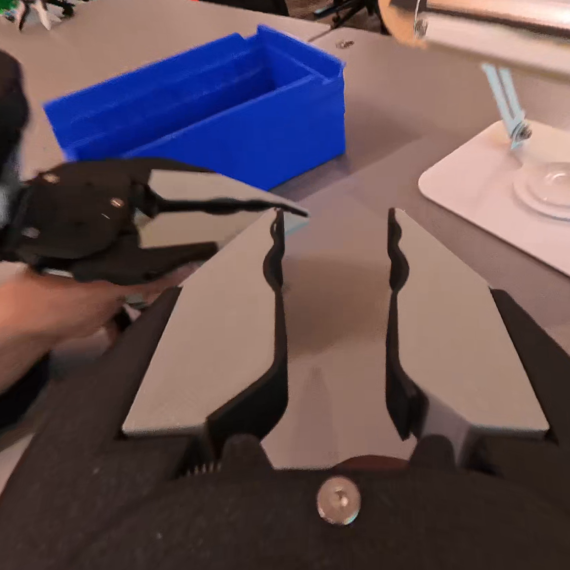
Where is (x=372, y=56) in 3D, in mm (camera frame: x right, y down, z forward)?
(149, -384, 561)

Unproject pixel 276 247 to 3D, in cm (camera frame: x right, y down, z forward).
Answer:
(-0.1, -1.2, 10.9)

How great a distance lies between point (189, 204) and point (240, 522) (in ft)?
0.685

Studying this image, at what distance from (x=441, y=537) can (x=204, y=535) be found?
0.030 meters

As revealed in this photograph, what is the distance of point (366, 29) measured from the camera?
8.424 ft

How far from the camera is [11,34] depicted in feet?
4.177

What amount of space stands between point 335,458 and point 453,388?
181 millimetres

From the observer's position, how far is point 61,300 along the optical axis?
26.0cm

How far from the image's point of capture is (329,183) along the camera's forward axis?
0.389 metres

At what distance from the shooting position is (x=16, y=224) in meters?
0.214

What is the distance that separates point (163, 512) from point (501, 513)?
44mm

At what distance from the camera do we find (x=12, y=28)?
132.2 centimetres

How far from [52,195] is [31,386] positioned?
0.528 ft

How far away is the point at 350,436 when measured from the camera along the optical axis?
0.767ft

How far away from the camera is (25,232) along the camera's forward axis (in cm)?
21.3

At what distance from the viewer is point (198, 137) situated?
321 mm

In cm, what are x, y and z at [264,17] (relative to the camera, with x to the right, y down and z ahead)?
(-4.3, -62.5, 80.9)
